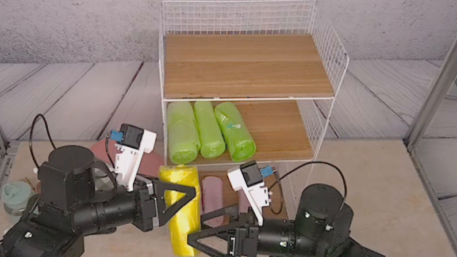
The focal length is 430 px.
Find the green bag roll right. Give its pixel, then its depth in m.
(212, 145), 0.840 m
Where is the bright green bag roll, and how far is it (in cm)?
(241, 147), 83.9 cm
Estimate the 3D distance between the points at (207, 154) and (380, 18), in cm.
53.9
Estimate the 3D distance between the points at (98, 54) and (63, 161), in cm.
61.0
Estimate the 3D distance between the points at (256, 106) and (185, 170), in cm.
37.9
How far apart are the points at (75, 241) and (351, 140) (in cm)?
97.6
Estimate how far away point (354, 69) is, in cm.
110.0
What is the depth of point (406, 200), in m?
1.109
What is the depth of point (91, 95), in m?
1.162
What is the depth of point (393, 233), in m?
1.043
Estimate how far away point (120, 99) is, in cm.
116.6
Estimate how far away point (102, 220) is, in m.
0.589
